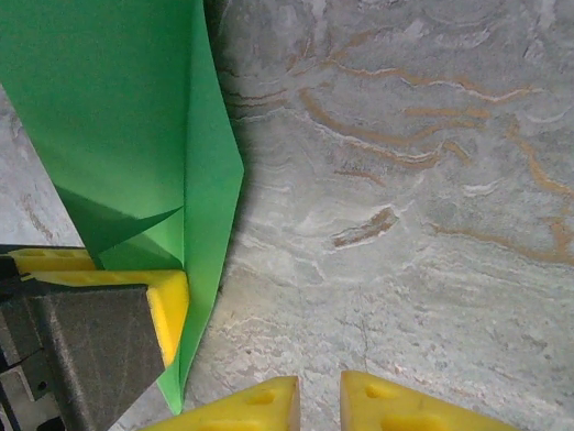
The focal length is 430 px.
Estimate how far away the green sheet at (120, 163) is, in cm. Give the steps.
Physical span ≈ 6.5 cm
Endpoints: (61, 195), (224, 110)
Span in the image = √((224 - 61)² + (195 - 110)²) = 184 px
Depth = focal length × physical span / span in the image = 430 × 6.5 / 184 = 15.2 cm
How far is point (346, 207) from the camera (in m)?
0.132
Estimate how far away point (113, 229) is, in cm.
16.7
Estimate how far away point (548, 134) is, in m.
0.094
